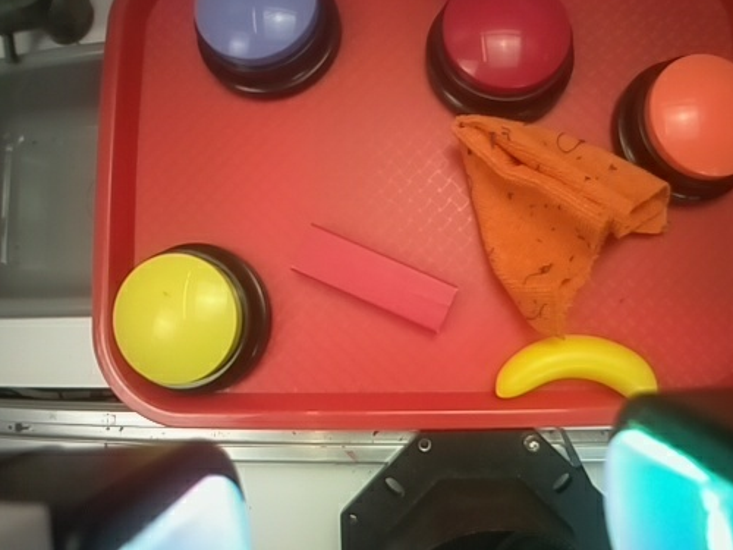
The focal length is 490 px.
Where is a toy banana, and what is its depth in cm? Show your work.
Position in the image: (576, 365)
Edge pixels: (501, 367), (649, 365)
Span in pixels = sqrt((649 - 501)^2 + (367 - 365)^2) = 148 px
Real span ≈ 8.3 cm
Depth = focal length * real span / span in pixels = 490 * 8.3 / 148 = 27.5 cm
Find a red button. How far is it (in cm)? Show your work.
Position in the image: (505, 28)
Edge pixels: (437, 35), (571, 35)
Span in pixels = 571 - 437 = 134 px
Real span ≈ 7.2 cm
Depth = focal length * real span / span in pixels = 490 * 7.2 / 134 = 26.3 cm
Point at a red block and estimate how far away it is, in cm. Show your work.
Position in the image: (374, 279)
Edge pixels: (299, 244), (448, 311)
Span in pixels = sqrt((448 - 299)^2 + (311 - 244)^2) = 163 px
Real span ≈ 9.1 cm
Depth = focal length * real span / span in pixels = 490 * 9.1 / 163 = 27.4 cm
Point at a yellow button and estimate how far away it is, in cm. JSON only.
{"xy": [178, 317], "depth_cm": 24.7}
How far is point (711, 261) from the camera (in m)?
0.288
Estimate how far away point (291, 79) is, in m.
0.273
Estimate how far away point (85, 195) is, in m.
0.286
